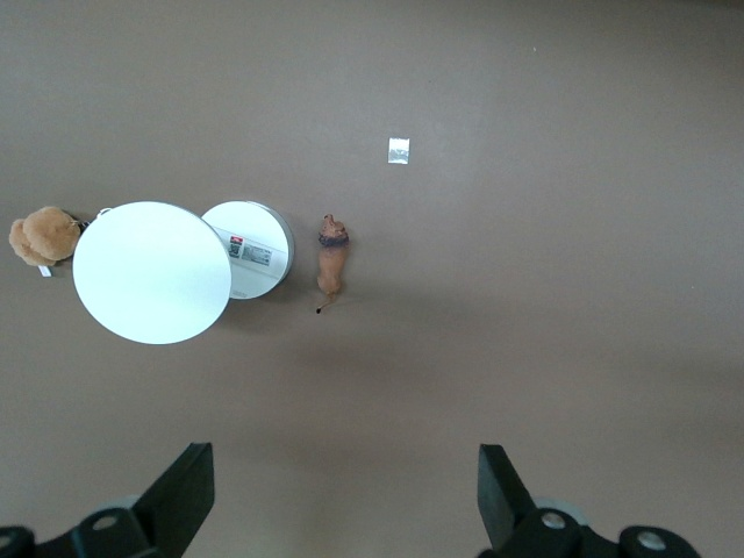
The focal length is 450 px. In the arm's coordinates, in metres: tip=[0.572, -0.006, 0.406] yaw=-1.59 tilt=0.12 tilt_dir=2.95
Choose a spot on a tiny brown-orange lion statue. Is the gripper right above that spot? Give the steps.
Tiny brown-orange lion statue: pixel (334, 237)
Going straight down, the gripper lands at: (374, 266)
Gap right in the image ≈ -0.041 m
Gap up in the image ≈ 0.044 m
Image right, in the arm's axes = (cos(yaw), sin(yaw)) = (cos(-1.59), sin(-1.59)) = (-0.019, -1.000)
Image up, in the arm's axes = (-sin(yaw), cos(yaw)) = (1.000, -0.019)
Move = gap right * image right + gap up * image up = -0.041 * (-0.019, -1.000) + 0.044 * (1.000, -0.019) = (0.045, 0.040) m
New position = tip + move = (0.572, -0.006) + (0.045, 0.040) = (0.617, 0.034) m
Distance to move = sqrt(0.045^2 + 0.040^2) = 0.060 m
Lined up (within 0.02 m)? 0.060 >= 0.02, so no
